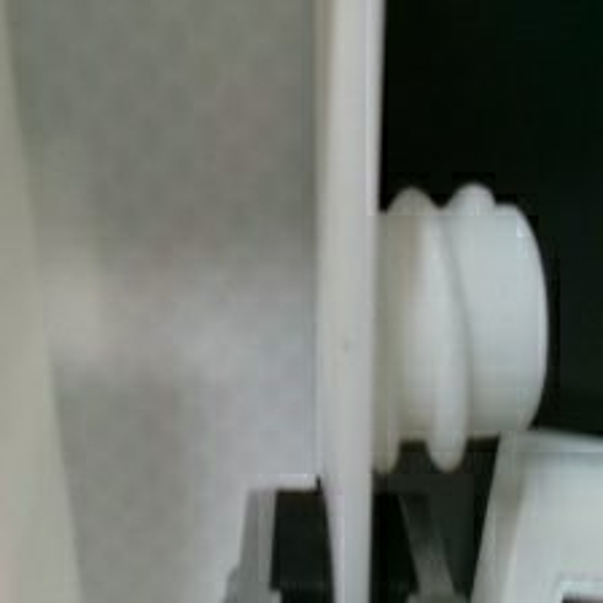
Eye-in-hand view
Judge whether the surface at (585, 332) lies more than 68 millimetres away from the camera. Answer yes or no. Yes
Compute the depth of the surface at (553, 464) in camera coordinates. (in mm) Digits only. 111
the depth at the surface at (585, 477) in mm? Digits only. 112
Find the depth of the surface at (574, 407). (in mm) Digits only. 108
